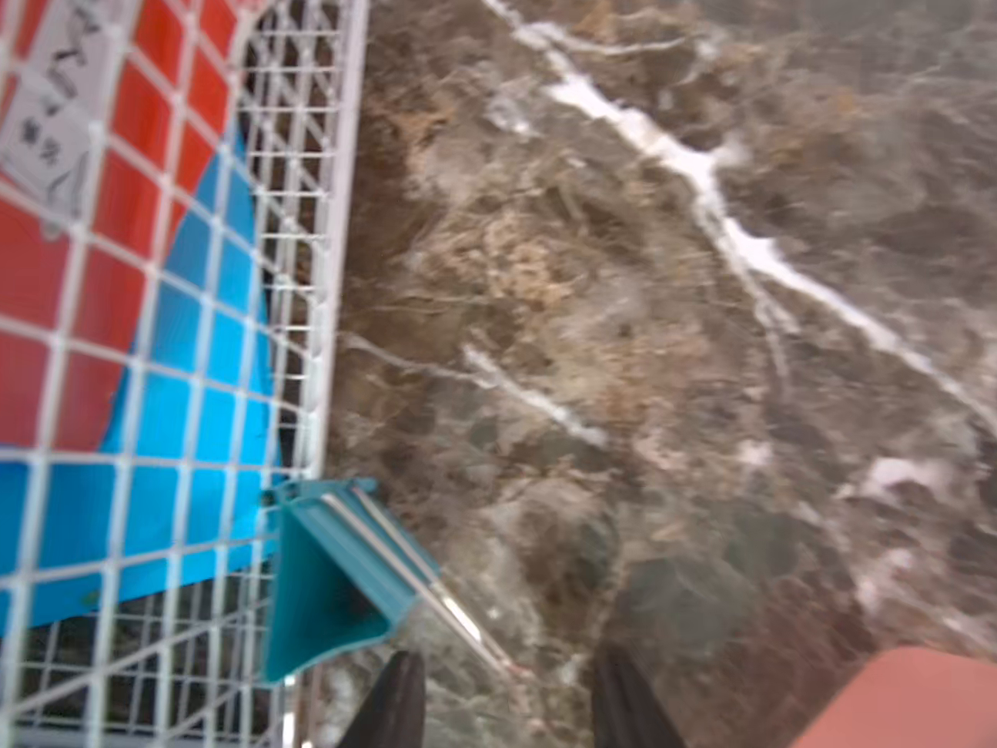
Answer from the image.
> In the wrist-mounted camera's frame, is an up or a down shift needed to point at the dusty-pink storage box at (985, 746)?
down
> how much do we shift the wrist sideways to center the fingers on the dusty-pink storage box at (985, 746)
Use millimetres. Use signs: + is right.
+121
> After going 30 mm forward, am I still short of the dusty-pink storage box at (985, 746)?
No
